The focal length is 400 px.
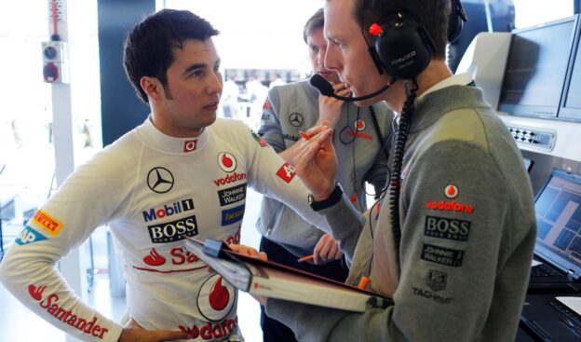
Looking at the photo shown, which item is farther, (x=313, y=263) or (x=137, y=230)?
(x=313, y=263)

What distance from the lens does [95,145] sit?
275cm

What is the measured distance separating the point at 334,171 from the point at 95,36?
6.80ft

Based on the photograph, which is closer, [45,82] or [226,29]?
[45,82]

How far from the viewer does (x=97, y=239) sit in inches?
152

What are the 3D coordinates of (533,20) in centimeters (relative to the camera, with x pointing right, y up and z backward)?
(126, 78, -209)

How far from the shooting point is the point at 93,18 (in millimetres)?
2441

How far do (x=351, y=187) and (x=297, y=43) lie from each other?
5.97ft

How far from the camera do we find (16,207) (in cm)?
372

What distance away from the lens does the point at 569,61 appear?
1642 mm

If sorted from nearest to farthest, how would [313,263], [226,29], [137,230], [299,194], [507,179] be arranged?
1. [507,179]
2. [137,230]
3. [299,194]
4. [313,263]
5. [226,29]

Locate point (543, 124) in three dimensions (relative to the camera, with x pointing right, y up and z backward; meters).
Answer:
(1.08, 0.20, -1.71)

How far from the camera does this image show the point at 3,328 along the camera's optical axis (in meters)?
2.54

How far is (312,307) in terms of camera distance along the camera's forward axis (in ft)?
2.55

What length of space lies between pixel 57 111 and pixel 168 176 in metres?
1.43

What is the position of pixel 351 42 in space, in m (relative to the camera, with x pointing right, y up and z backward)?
(0.12, 0.26, -0.82)

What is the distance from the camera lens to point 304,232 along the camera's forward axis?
1568mm

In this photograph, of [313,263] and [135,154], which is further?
[313,263]

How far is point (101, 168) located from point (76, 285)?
1.62 m

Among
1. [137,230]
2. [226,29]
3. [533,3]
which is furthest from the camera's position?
[226,29]

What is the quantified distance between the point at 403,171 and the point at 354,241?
41 centimetres

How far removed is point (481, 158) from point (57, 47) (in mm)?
2260

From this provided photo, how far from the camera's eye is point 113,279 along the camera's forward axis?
2.94 m
